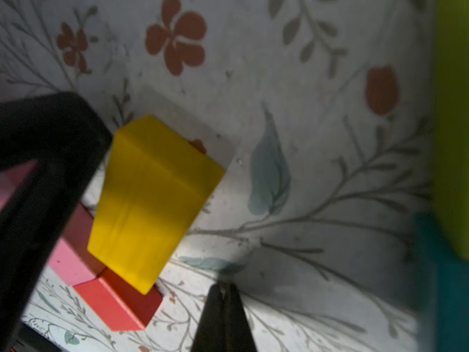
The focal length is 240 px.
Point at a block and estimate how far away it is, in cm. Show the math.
Pixel: (124, 308)
Endpoints: (101, 273), (147, 324)
Span in the image = √((147 - 101)² + (324 - 273)²) = 69 px
Physical span ≈ 3.0 cm
Depth = focal length × physical span / span in the image = 240 × 3.0 / 69 = 10.4 cm
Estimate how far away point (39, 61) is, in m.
0.079
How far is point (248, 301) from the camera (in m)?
0.093
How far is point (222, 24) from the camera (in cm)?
5.4
